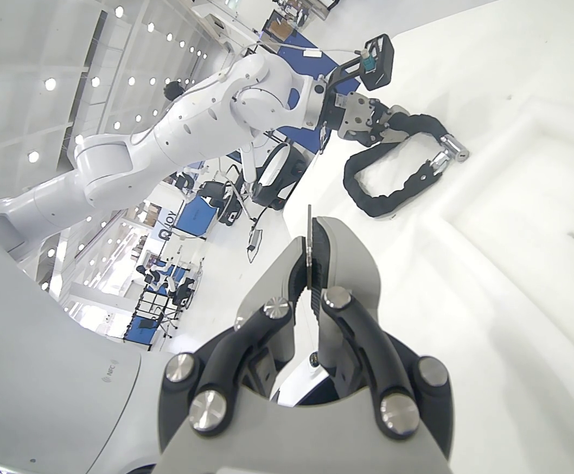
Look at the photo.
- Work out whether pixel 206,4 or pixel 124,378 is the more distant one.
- pixel 206,4
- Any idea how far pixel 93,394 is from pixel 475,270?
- 0.534 m
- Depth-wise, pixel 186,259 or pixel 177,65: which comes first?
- pixel 186,259
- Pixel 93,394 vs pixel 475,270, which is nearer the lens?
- pixel 475,270
